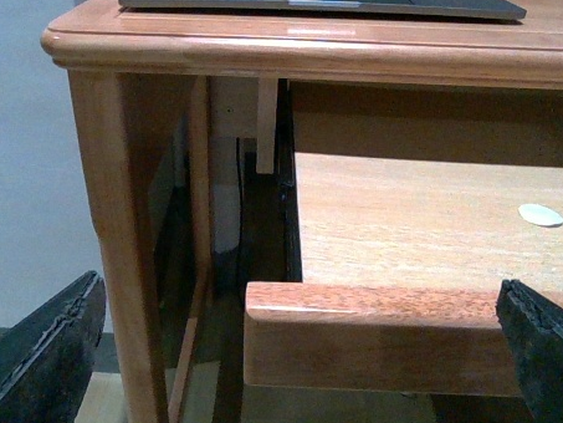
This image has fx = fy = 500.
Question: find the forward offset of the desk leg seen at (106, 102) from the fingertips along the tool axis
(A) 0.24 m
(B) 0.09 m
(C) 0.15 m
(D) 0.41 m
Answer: (A) 0.24 m

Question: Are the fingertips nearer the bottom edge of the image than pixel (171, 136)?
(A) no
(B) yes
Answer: (B) yes

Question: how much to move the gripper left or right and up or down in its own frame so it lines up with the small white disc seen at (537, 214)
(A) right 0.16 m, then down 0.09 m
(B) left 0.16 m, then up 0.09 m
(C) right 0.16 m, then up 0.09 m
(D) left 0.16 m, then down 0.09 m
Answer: (A) right 0.16 m, then down 0.09 m

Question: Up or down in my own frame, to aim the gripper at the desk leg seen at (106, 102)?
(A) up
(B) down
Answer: (B) down

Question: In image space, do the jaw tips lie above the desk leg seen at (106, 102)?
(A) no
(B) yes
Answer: (A) no

